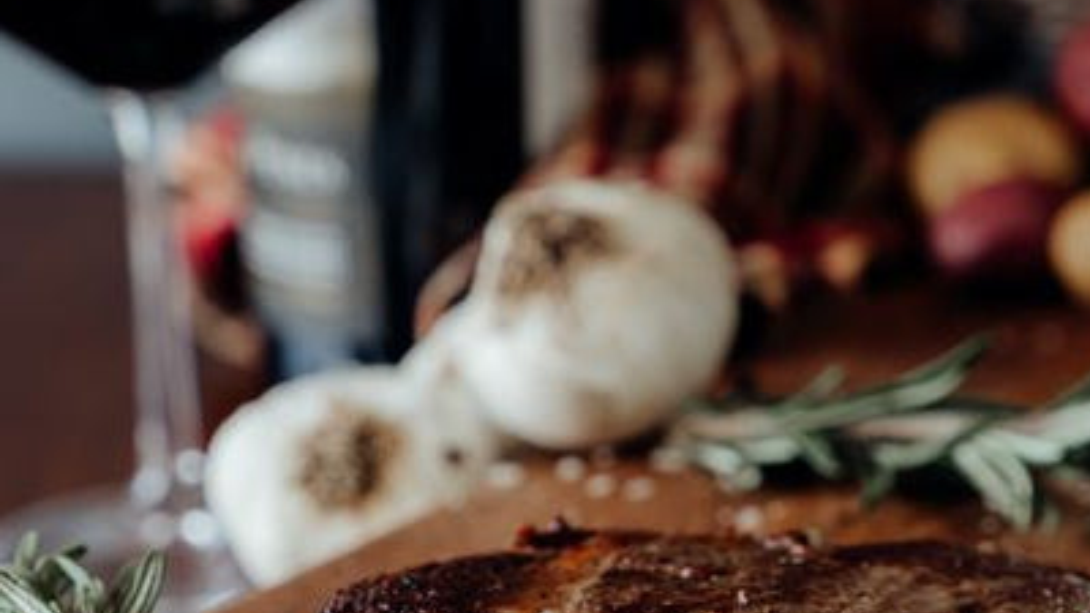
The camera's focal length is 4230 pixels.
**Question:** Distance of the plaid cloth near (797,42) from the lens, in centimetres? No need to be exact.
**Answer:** Close to 121 centimetres.

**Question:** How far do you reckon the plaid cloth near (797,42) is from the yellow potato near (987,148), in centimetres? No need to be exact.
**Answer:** Looks like 8 centimetres.

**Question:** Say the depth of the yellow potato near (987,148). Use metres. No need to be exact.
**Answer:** Maybe 1.15 metres.

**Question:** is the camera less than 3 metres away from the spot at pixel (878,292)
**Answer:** Yes

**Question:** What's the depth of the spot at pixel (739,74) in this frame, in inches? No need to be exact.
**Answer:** Looks like 47 inches.

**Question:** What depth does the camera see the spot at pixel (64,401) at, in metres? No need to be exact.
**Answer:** Somewhere near 1.19 metres.

